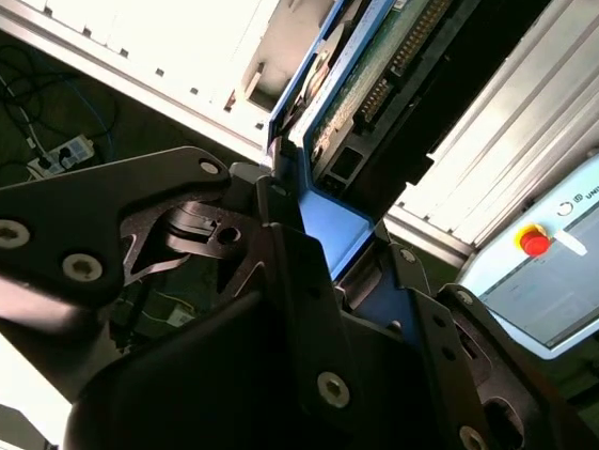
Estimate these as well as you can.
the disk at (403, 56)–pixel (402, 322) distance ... 0.071 m
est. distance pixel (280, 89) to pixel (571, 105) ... 0.322 m
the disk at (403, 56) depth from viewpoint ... 0.115 m
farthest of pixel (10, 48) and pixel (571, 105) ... pixel (10, 48)
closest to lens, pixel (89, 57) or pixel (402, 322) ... pixel (402, 322)
